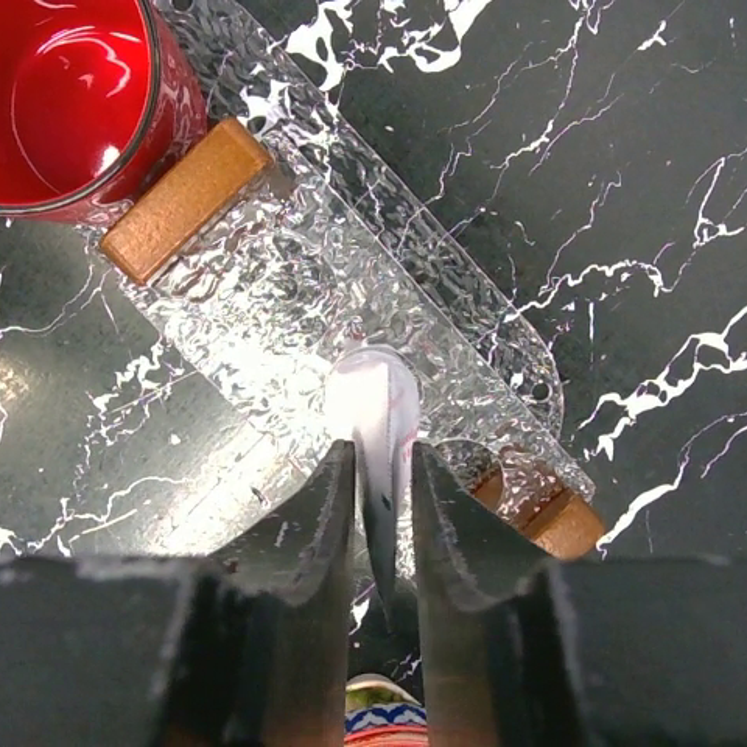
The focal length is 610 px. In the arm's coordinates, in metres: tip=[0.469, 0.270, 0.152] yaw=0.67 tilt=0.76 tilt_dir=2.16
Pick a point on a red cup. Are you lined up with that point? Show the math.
Red cup: pixel (47, 109)
Going straight down, the gripper lands at: (386, 459)
Offset right in the image ≈ -0.130 m
Offset up in the image ≈ 0.118 m
Image right, in the arm's axes = (cos(yaw), sin(yaw)) = (cos(0.67), sin(0.67)) = (0.784, 0.621)
Image up, in the arm's axes = (-sin(yaw), cos(yaw)) = (-0.621, 0.784)
Move = offset right × image right + offset up × image up = -0.130 × (0.784, 0.621) + 0.118 × (-0.621, 0.784) = (-0.175, 0.012) m
Goal = tip + move = (0.469, 0.270) + (-0.175, 0.012) = (0.294, 0.282) m
Distance to move = √((-0.175)² + 0.012²) = 0.175 m
Lined up (within 0.02 m)? 0.175 ≥ 0.02, so no
